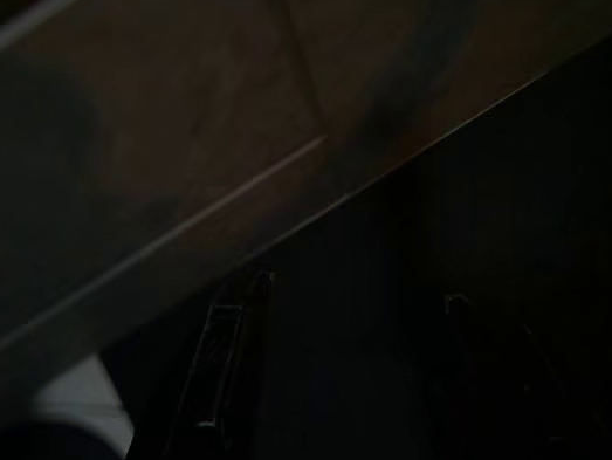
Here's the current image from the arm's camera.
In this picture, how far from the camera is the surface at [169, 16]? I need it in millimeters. The depth is 221 mm.
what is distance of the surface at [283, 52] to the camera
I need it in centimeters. Approximately 28.8 cm.
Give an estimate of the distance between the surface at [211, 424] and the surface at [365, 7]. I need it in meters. Estimated: 0.285 m.
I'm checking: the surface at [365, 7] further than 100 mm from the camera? Yes
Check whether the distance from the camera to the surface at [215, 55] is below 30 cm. Yes
